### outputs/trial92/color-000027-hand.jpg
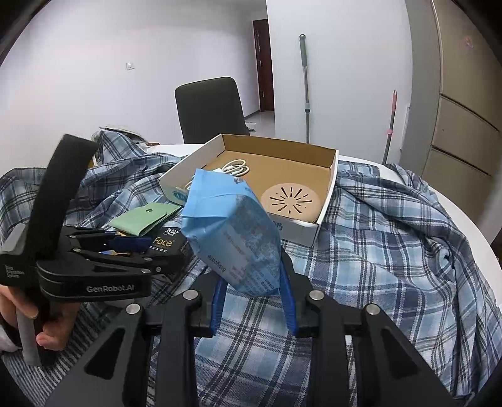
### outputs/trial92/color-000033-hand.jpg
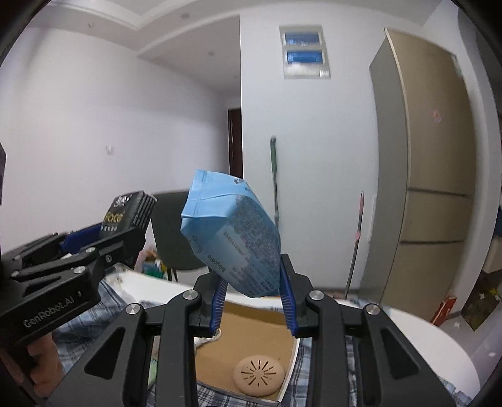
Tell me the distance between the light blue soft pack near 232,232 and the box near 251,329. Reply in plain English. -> About 34.5 centimetres apart.
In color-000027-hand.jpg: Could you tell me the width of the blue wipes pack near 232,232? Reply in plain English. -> Just about 3.7 centimetres.
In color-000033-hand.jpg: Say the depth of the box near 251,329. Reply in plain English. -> It's about 33.4 centimetres away.
